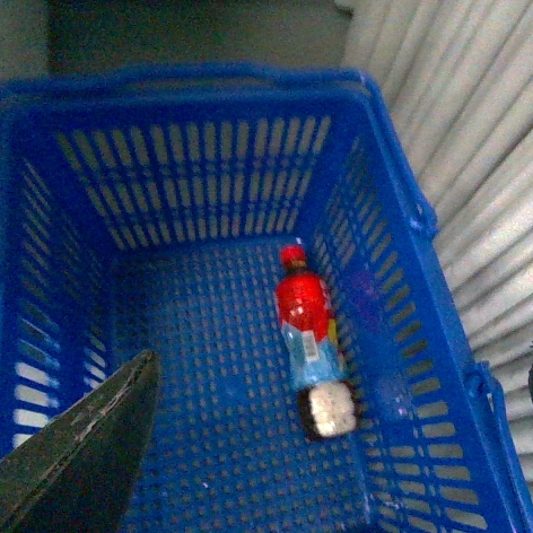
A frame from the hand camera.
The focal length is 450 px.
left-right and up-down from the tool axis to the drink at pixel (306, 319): Left by 1 cm; down by 25 cm.
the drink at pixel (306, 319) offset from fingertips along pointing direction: 35 cm.
